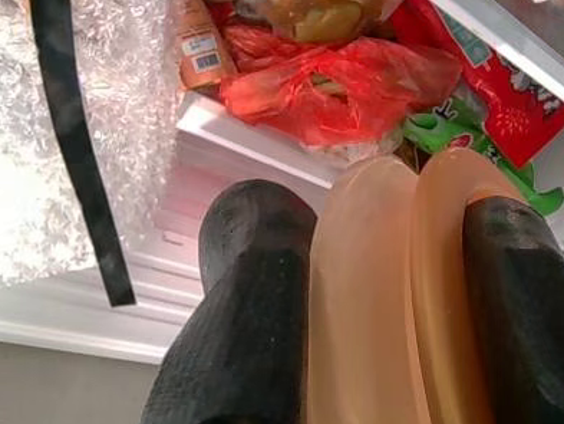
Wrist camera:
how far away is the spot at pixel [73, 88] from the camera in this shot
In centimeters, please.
21.7cm.

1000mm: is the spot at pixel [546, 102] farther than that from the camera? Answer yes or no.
No.

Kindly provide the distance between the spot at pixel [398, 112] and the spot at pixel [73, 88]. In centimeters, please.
31.0cm.

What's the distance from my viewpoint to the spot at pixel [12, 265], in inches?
10.3in.

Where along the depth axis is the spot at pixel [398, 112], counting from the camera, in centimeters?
47.4cm.

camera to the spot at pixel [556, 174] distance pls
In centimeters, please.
58.4cm.

